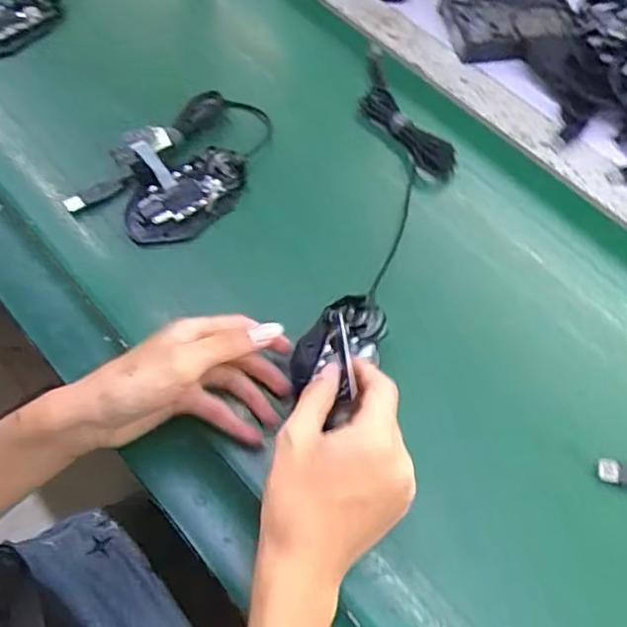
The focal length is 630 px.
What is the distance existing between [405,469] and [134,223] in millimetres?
311

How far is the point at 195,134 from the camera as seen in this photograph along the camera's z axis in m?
0.562

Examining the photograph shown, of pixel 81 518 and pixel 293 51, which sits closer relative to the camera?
pixel 81 518

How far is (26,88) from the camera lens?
23.81 inches

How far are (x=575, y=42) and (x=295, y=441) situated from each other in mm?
504

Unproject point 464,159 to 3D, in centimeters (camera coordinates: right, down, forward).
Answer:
(13.9, -14.2, 57.5)

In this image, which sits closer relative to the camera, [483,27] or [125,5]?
[483,27]

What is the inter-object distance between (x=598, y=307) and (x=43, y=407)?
1.394 feet

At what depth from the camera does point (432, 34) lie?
0.670 metres

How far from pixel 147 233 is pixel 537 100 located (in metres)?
0.402

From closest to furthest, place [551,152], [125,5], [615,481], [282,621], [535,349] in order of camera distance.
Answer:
[282,621] < [615,481] < [535,349] < [551,152] < [125,5]

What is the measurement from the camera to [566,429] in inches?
18.28

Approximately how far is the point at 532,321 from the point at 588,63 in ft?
0.937

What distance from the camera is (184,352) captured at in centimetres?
37.3

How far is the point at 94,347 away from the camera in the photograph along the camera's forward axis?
473 millimetres

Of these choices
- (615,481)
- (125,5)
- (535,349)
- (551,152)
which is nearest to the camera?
(615,481)

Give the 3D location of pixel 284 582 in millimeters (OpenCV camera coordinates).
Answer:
(-15, 142, 331)

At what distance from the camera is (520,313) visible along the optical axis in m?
0.497

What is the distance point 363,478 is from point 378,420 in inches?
1.32

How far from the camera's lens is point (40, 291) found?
495mm

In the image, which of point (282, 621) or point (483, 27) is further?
point (483, 27)

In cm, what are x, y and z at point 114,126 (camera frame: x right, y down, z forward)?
(-19.1, -18.0, 59.9)

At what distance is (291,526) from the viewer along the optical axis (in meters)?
0.336
